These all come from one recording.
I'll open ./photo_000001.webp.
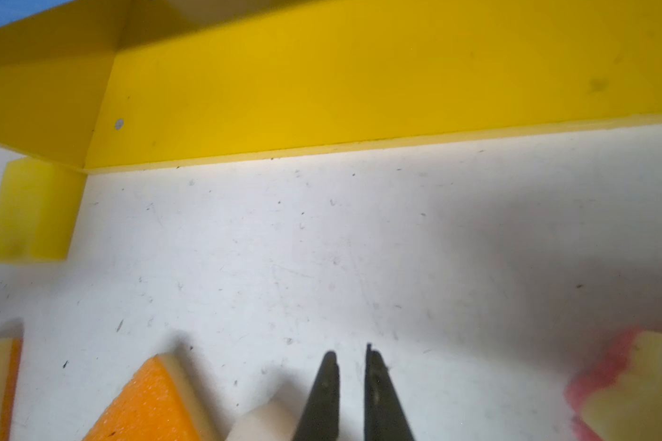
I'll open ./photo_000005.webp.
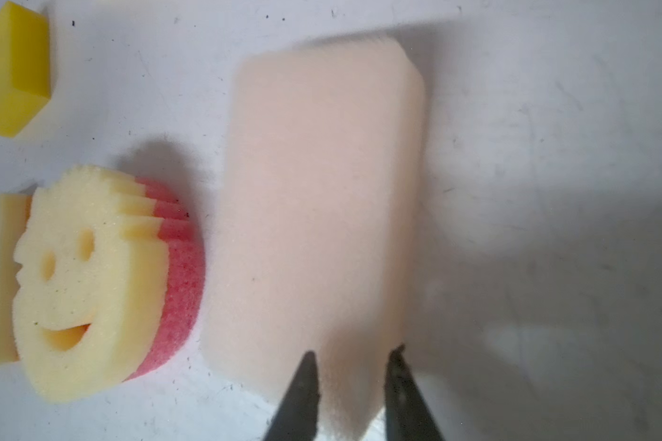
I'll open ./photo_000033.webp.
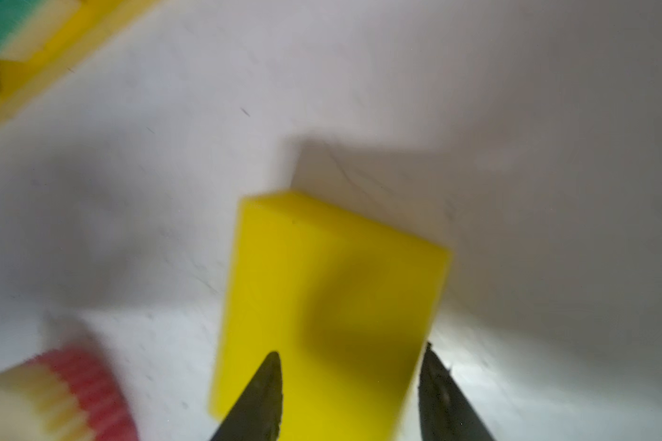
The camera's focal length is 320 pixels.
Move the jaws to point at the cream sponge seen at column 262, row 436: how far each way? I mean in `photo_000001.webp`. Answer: Left: 4.1 cm, down: 8.1 cm.
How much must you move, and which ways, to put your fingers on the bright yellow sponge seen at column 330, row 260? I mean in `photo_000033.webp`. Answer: Left: 0.5 cm, up: 2.5 cm, forward: 1.5 cm.
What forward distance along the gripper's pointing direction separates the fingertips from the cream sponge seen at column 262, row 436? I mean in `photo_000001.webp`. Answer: 2.4 cm.
